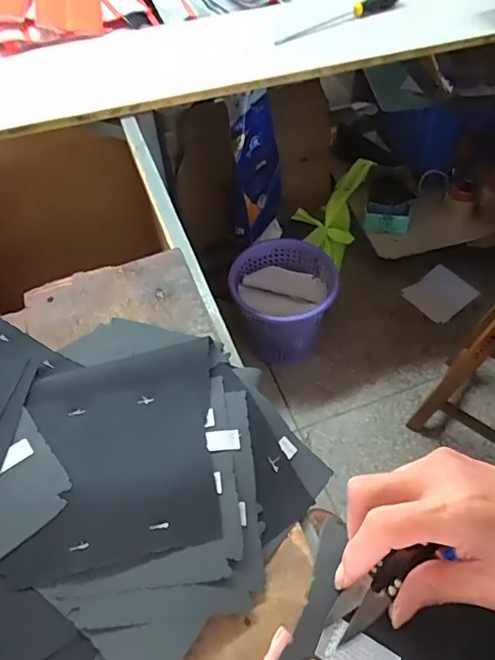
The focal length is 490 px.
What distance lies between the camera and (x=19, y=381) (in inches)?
20.40

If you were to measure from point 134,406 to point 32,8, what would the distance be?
1.111 metres

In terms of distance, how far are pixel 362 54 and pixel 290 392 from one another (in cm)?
97.2

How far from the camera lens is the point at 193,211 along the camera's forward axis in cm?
167.2

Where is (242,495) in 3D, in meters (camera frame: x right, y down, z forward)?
(-0.004, 0.152, 0.450)

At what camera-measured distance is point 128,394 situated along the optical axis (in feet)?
1.669

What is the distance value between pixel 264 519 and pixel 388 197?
1.465 metres

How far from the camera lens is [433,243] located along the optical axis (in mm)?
1549

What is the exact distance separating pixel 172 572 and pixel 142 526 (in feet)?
0.153

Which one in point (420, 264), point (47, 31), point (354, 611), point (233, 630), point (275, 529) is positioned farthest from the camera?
point (420, 264)

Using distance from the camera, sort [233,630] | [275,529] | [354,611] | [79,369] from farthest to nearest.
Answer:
[79,369] → [275,529] → [233,630] → [354,611]

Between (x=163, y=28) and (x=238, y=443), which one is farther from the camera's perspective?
(x=163, y=28)

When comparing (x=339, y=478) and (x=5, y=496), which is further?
(x=339, y=478)

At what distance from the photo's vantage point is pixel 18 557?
1.366 ft

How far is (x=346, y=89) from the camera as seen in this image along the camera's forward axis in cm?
214.0

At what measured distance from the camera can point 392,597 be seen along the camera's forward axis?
0.793 ft

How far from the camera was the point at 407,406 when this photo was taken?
4.635 ft

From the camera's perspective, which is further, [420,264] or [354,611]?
[420,264]

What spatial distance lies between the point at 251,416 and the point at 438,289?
1330mm

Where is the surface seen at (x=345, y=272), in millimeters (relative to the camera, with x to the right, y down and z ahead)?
(329, -193, 1655)

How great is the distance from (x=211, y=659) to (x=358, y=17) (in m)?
1.317

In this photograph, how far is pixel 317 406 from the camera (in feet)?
4.780

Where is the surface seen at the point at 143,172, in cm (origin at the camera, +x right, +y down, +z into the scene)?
(-17.5, -26.5, 82.8)
